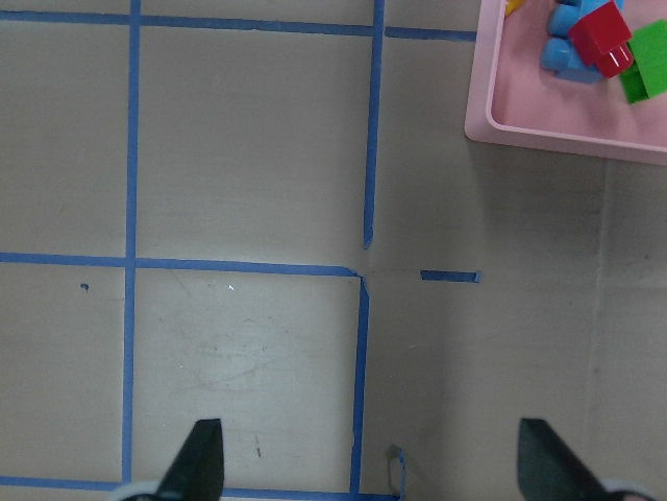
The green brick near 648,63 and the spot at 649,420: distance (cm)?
roughly 35.9 cm

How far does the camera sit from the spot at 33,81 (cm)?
roughly 48.2 cm

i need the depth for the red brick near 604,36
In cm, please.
roughly 41.7 cm

